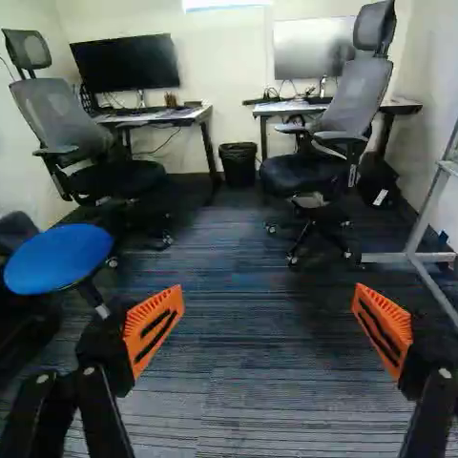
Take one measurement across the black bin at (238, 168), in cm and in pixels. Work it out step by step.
True size ≈ 42.3 cm
Opposite edges: (238, 143), (238, 187)
Size in the image = 187 - 143 = 44 px
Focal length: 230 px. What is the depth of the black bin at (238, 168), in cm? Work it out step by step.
Distance = focal length * true size / size in the image = 230 * 42.3 / 44 = 221.1 cm
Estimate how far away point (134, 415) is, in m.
0.832
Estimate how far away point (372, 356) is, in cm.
96.3
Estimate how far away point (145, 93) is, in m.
2.063
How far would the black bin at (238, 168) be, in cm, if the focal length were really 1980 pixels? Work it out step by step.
Distance = focal length * true size / size in the image = 1980 * 42.3 / 44 = 1903.5 cm
